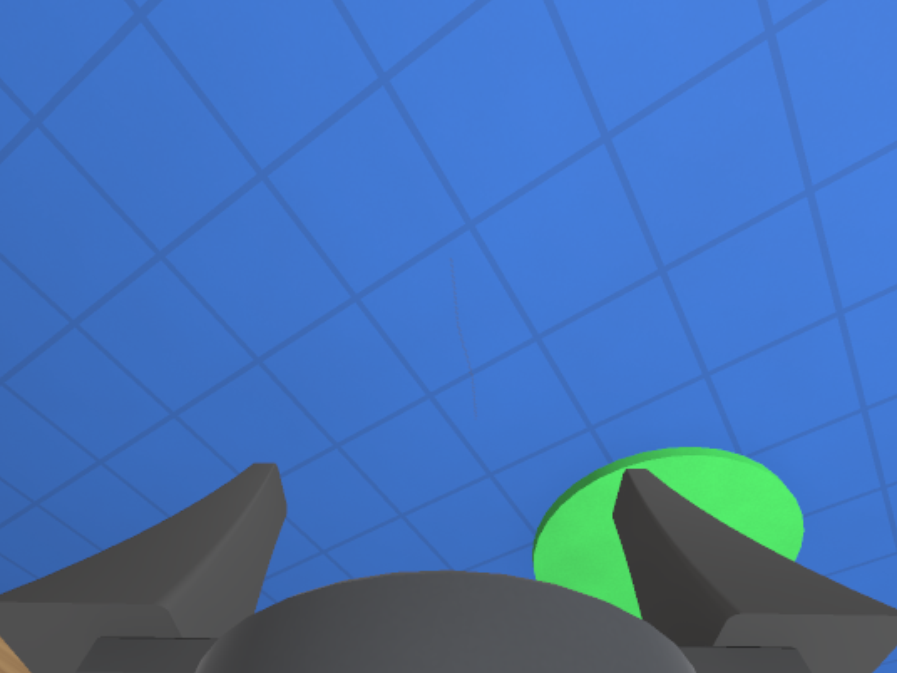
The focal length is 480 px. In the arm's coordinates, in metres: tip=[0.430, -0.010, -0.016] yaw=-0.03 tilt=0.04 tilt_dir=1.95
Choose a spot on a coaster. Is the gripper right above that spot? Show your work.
Coaster: at (697, 472)
Where the gripper would land: (453, 423)
Gap right in the image: about 0.073 m
Gap up in the image: about -0.013 m
Image right, in the arm's axes = (cos(yaw), sin(yaw)) = (cos(-0.03), sin(-0.03)) = (1.000, -0.030)
Image up, in the arm's axes = (-sin(yaw), cos(yaw)) = (0.030, 1.000)
Move = gap right * image right + gap up * image up = 0.073 * (1.000, -0.030) + (-0.013) * (0.030, 1.000) = (0.073, -0.015) m
Goal = tip + move = (0.430, -0.010) + (0.073, -0.015) = (0.503, -0.025) m
Distance to move = sqrt(0.073^2 + (-0.015)^2) = 0.075 m
Lined up (within 0.02 m)? 0.075 >= 0.02, so no
